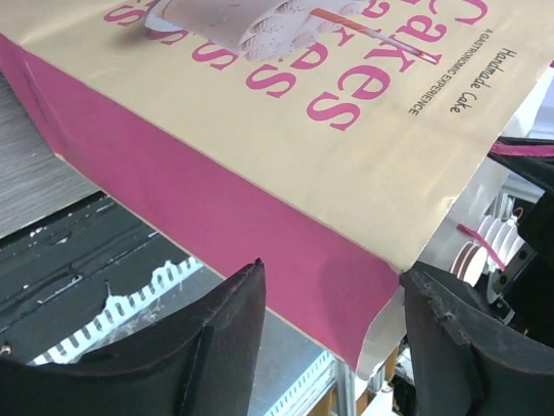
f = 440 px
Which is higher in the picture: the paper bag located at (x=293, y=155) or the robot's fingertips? The paper bag located at (x=293, y=155) is higher in the picture.
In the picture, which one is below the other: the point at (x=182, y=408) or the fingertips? In the picture, the point at (x=182, y=408) is below the fingertips.
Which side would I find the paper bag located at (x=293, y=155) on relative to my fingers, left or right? Left.
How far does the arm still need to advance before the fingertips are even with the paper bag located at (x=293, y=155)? I'd say 0.04 m.
